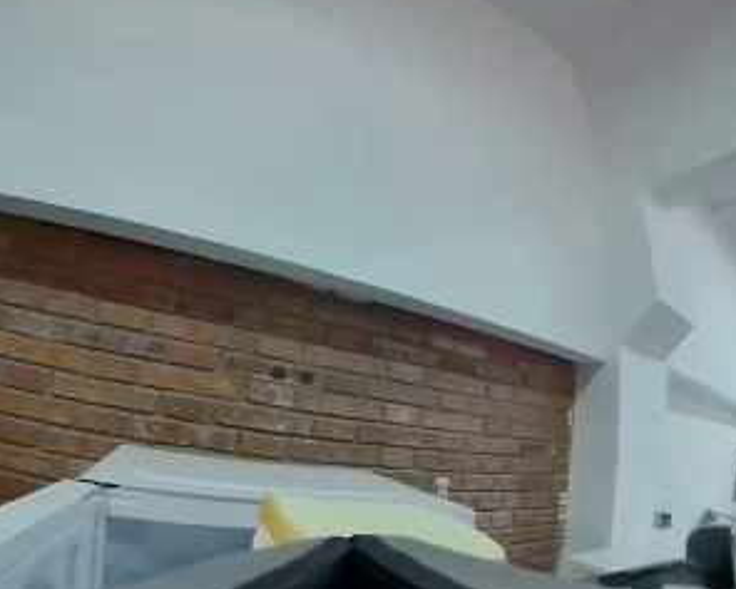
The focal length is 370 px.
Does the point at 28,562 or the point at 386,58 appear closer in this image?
the point at 28,562

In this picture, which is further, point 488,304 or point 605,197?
point 605,197

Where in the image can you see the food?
[366, 520]

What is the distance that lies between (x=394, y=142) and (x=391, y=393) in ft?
2.302

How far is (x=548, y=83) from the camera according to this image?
1.633 metres

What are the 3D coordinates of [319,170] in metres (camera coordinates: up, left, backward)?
(0.308, 0.117, -0.916)

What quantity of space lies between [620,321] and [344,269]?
1061 millimetres

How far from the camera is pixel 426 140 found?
111.2 cm

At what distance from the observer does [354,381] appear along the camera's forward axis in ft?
3.116

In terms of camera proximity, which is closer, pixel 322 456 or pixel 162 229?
pixel 162 229

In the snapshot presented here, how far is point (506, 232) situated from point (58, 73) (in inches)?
50.69

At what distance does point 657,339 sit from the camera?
127.5cm

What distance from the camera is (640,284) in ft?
3.977

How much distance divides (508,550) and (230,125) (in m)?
1.476

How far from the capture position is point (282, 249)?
816 millimetres

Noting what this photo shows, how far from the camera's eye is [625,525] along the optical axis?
1.023m

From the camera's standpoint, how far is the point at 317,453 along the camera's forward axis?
2.798ft

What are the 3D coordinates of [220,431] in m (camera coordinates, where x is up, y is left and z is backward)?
(-0.303, 0.336, -0.770)
